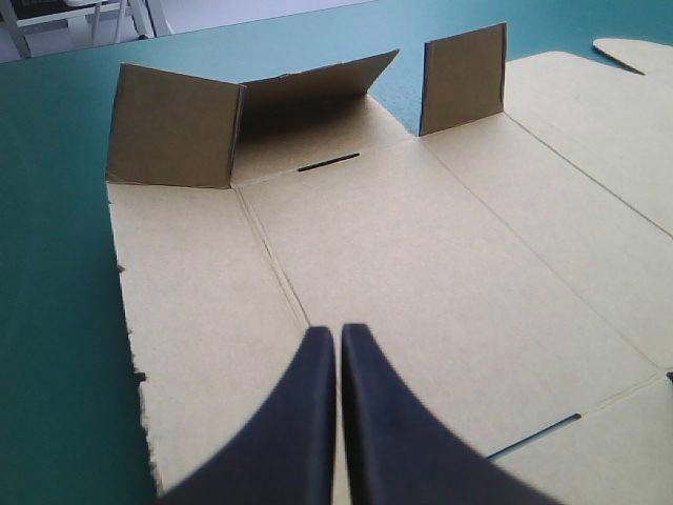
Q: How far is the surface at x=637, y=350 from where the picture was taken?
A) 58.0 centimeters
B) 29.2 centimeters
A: B) 29.2 centimeters
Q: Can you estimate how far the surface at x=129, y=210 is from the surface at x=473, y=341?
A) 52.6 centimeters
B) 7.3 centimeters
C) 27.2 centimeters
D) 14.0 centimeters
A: C) 27.2 centimeters
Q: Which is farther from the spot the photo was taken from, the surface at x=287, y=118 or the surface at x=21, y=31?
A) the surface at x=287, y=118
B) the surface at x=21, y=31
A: B) the surface at x=21, y=31
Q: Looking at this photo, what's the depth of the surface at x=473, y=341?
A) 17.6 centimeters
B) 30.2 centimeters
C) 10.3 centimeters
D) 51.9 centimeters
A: B) 30.2 centimeters
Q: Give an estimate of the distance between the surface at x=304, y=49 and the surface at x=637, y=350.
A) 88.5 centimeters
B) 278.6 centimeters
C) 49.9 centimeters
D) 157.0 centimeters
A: C) 49.9 centimeters
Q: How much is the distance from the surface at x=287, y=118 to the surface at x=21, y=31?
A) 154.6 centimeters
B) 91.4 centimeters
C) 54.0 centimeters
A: A) 154.6 centimeters
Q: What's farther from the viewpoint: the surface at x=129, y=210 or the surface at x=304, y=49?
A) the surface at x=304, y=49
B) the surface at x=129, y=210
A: A) the surface at x=304, y=49
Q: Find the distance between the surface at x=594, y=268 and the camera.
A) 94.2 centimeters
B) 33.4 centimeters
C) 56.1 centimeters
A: B) 33.4 centimeters
